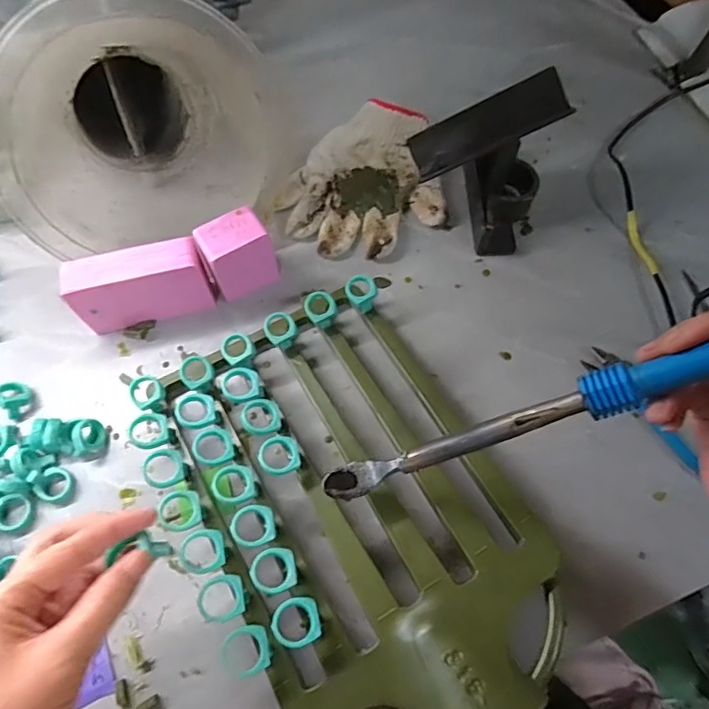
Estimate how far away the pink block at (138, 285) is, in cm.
45.0
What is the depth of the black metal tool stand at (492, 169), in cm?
47.7
